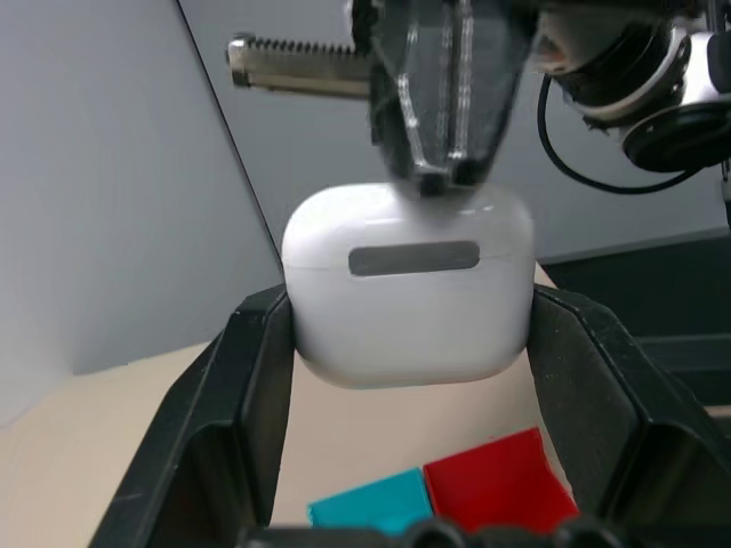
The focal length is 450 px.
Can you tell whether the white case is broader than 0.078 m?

Nope.

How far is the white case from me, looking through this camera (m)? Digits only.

0.089

